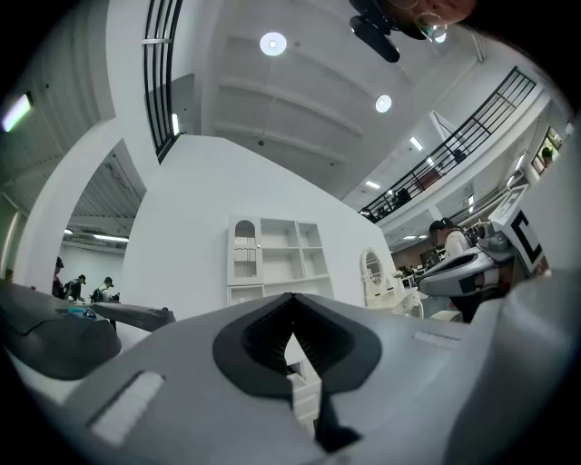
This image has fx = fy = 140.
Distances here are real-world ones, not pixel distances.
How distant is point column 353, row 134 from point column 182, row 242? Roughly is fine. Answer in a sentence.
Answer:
That's roughly 5.4 metres.
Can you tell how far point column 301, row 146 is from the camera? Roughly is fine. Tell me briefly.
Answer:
About 4.3 metres.
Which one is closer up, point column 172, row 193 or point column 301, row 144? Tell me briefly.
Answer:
point column 172, row 193
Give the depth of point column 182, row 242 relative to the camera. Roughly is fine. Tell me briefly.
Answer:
1.1 metres from the camera.
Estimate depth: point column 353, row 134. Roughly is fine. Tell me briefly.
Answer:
Roughly 3.9 metres.
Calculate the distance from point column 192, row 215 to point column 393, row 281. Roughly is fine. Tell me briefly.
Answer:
Estimated: 3.1 metres.
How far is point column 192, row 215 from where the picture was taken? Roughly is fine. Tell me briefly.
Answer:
Looks like 1.2 metres.
